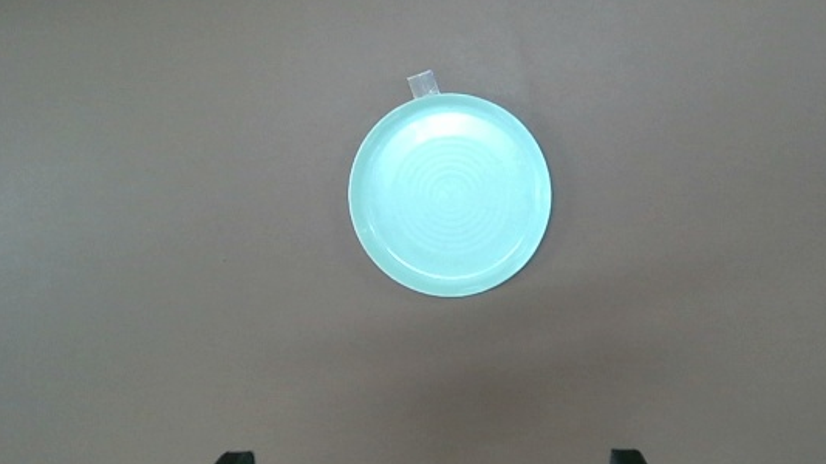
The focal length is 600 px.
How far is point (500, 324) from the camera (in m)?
0.572
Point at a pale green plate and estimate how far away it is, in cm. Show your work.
Pixel: (452, 194)
Edge pixels: (359, 150), (541, 241)
Size in pixels = √((541 - 359)² + (241 - 150)²) = 203 px
Real size ≈ 18.7 cm
Depth = focal length · real size / size in pixels = 600 · 18.7 / 203 = 55.3 cm
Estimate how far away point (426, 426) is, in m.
0.584
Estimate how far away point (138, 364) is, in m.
0.589
